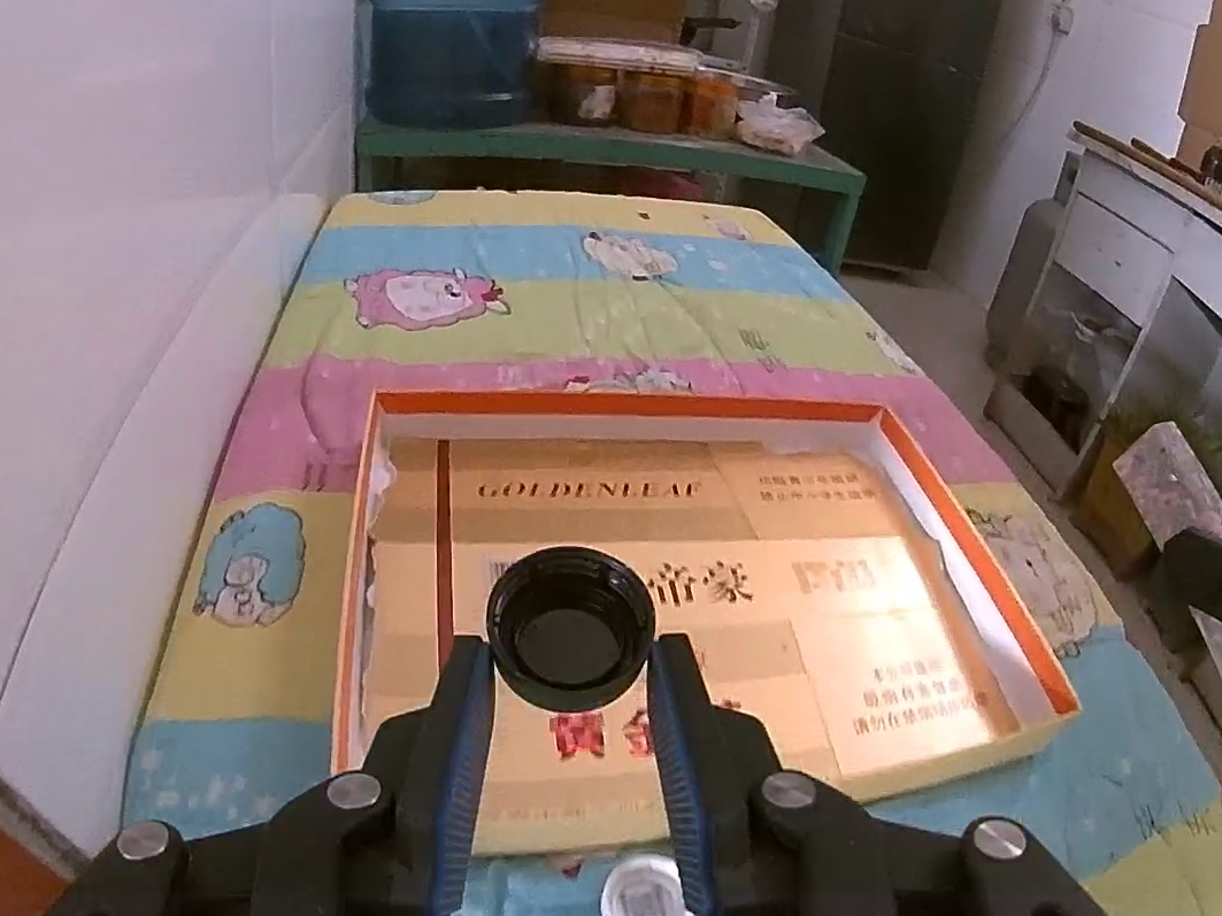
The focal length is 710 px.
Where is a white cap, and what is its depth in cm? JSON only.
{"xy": [640, 903], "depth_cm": 19.9}
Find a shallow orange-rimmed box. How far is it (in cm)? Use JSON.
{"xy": [974, 543], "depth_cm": 31.6}
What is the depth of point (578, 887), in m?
0.202
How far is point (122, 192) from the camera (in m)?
0.221
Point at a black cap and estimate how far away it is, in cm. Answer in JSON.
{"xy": [571, 630], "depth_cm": 12.7}
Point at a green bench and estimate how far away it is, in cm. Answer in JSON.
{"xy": [615, 154], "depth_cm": 96.3}
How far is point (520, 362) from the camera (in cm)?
44.9
